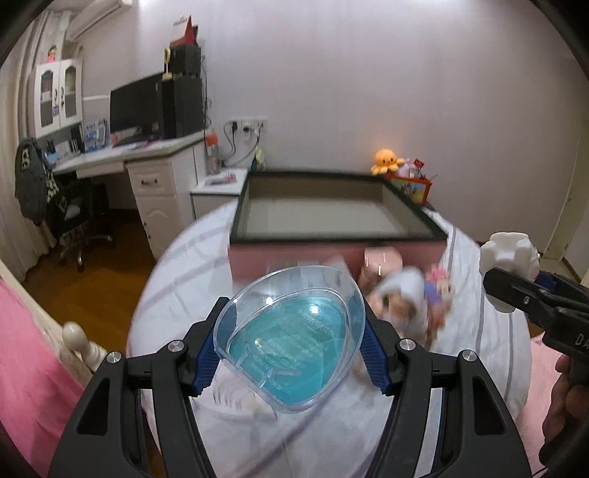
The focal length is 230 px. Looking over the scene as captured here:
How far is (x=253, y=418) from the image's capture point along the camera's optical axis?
5.08 inches

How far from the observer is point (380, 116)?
1177 mm

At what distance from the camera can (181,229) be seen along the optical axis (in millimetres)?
1153

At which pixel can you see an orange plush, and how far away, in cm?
(388,160), 117.3 cm

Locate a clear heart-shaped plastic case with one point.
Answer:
(295, 342)

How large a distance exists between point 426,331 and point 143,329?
28.0 centimetres

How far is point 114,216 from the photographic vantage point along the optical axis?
68.59 inches

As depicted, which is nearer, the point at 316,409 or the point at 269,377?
the point at 269,377

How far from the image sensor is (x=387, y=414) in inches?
5.07

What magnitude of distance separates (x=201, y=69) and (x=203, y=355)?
63.95 inches

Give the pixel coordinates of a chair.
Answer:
(74, 221)

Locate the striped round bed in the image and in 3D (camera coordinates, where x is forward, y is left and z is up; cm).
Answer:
(184, 279), at (24.6, 12.3, -4.5)

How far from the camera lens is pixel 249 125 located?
4.239ft

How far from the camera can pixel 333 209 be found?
408 millimetres

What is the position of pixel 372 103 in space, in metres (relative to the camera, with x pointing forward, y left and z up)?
(1.141, -0.514, 0.852)

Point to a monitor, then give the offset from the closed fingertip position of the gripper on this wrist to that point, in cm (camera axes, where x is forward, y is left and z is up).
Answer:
(136,109), offset (95.1, 103.7, 93.8)

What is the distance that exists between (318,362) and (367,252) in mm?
172

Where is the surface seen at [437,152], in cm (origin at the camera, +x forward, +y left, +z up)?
(123.6, -103.1, 62.6)

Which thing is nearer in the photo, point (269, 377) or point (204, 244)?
point (269, 377)

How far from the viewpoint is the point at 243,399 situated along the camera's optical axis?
143 millimetres

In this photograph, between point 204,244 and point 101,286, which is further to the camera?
point 101,286

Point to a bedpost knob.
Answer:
[76, 333]

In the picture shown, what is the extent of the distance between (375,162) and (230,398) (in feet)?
4.566
